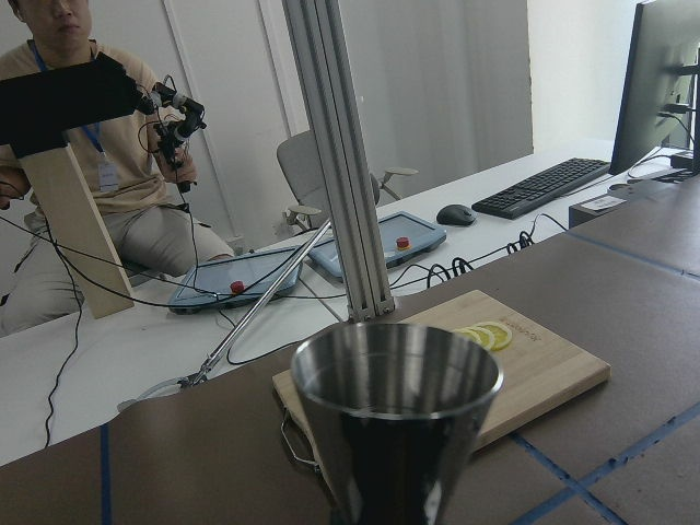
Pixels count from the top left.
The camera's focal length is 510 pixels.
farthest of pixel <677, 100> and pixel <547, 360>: pixel <677, 100>
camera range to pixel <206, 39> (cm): 233.2
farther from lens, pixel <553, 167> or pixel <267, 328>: pixel <553, 167>
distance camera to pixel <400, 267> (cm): 113.1
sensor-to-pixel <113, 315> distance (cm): 121.1
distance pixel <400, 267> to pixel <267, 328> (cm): 32.4
